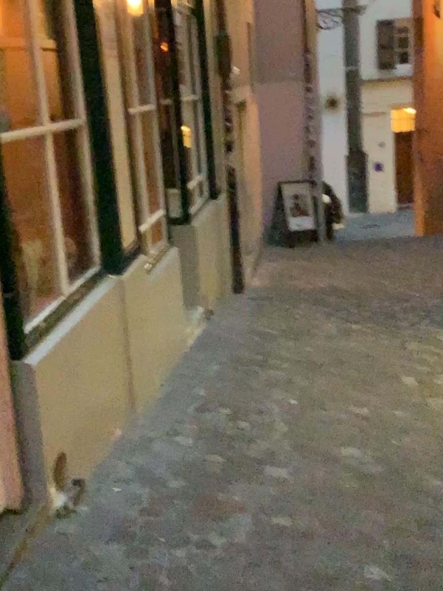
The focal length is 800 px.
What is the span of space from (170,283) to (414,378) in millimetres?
1532

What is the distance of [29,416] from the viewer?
2.92 meters

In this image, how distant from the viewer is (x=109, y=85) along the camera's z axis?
383cm

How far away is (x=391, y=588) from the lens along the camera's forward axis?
2.60m

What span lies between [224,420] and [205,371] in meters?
0.83

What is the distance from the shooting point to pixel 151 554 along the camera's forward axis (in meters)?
2.78

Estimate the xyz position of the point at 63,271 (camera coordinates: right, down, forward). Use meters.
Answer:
(-0.76, -0.11, 3.82)

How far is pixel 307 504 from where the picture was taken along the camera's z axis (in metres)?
3.20

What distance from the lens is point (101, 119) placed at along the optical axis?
3871 mm

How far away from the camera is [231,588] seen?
101 inches

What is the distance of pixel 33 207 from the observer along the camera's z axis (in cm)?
382

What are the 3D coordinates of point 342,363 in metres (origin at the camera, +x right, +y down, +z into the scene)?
(0.75, 0.42, 5.09)

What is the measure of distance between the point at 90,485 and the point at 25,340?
70cm

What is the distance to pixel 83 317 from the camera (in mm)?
3511

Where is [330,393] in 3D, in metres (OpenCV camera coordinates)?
(0.60, 0.54, 4.56)
